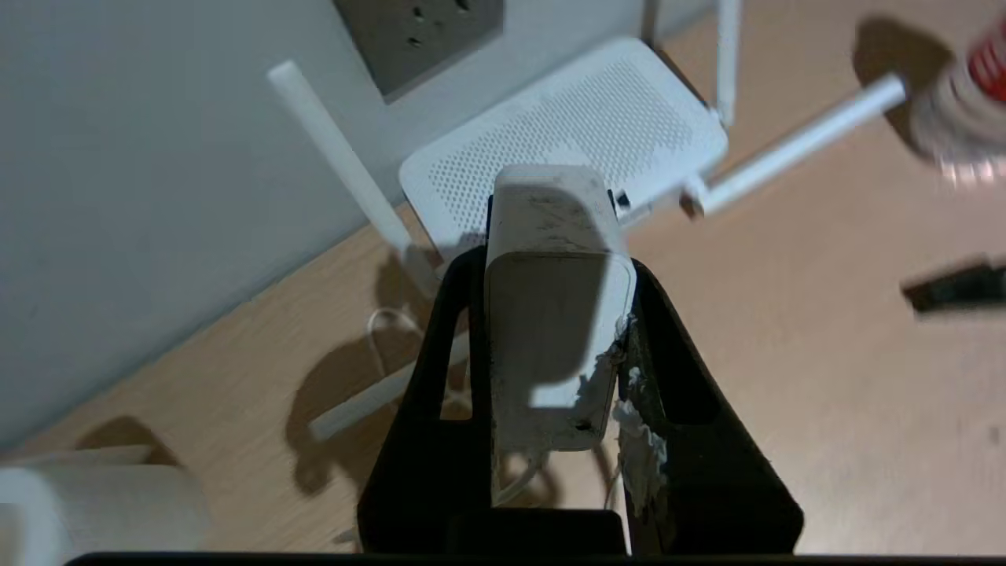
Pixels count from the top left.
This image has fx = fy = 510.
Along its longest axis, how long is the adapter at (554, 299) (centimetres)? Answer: 7.0
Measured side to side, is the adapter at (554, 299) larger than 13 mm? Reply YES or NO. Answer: YES
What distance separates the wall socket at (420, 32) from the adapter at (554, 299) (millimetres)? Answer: 218
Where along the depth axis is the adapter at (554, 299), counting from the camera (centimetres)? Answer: 10.1
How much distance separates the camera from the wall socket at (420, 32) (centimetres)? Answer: 26.4
